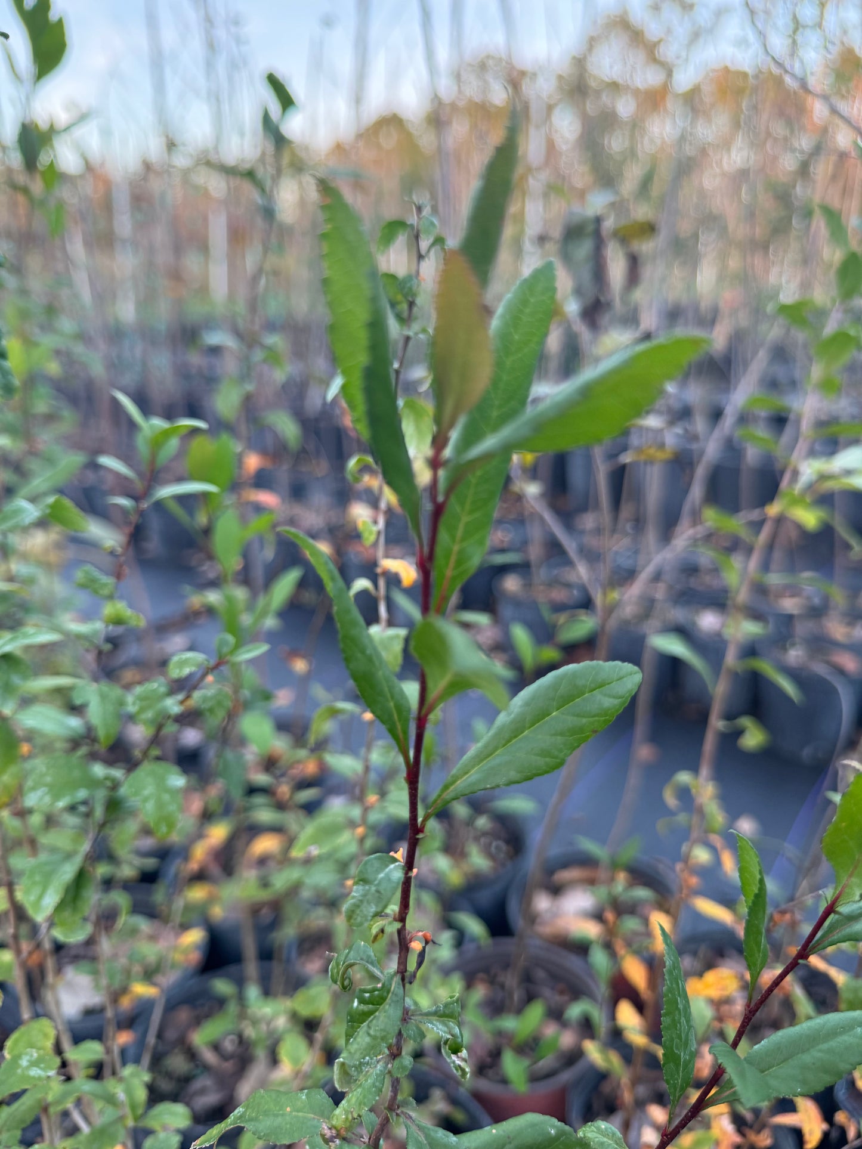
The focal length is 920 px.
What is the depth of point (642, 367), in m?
0.20
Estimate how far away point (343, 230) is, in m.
0.21
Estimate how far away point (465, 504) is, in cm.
24.9
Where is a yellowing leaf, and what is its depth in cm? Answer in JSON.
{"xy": [459, 343], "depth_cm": 21.6}
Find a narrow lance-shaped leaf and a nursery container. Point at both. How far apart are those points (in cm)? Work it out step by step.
Narrow lance-shaped leaf: pixel (490, 418), depth ≈ 24.6 cm
Nursery container: pixel (538, 976), depth ≈ 86.4 cm
Gap in the image plane ≈ 43.0 cm
Depth gap = 86.4 - 24.6 = 61.8 cm
Straight-line distance = sqrt(gap in the image plane^2 + depth gap^2) = sqrt(43.0^2 + 61.8^2) = 75.3 cm
